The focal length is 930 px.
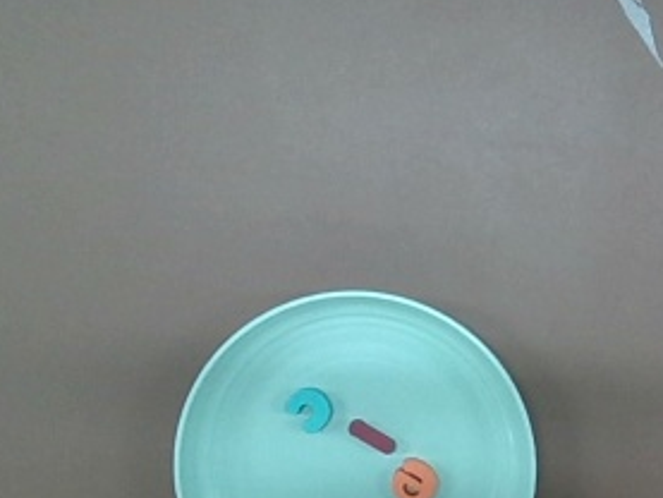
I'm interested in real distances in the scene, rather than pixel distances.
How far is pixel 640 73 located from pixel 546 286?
0.425ft

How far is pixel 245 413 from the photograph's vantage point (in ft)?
1.737

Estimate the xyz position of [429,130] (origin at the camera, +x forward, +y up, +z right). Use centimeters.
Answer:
(52.1, 6.6, 5.5)

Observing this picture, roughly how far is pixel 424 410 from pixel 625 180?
0.172 m

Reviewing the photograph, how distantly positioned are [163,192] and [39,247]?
0.076 meters

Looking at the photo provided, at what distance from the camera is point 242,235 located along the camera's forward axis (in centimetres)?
53.6

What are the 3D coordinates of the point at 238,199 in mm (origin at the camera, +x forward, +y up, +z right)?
(536, 27, -50)

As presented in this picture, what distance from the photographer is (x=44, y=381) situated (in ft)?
1.815

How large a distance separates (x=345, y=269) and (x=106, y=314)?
0.137m

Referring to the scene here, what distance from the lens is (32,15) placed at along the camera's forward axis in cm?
54.8

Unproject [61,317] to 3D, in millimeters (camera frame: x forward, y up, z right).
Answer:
(551, -39, -149)

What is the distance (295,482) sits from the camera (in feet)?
1.738

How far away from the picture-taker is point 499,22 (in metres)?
0.514

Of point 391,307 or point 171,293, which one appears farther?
point 171,293

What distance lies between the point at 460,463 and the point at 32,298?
0.846 ft

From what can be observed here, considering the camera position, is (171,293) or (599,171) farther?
(171,293)

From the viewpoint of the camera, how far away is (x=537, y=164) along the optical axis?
1.683ft

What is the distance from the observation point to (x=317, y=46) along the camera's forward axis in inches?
20.77

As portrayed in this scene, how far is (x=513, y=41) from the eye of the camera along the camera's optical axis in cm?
51.3

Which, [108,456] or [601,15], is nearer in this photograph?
[601,15]

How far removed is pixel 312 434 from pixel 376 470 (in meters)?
0.042
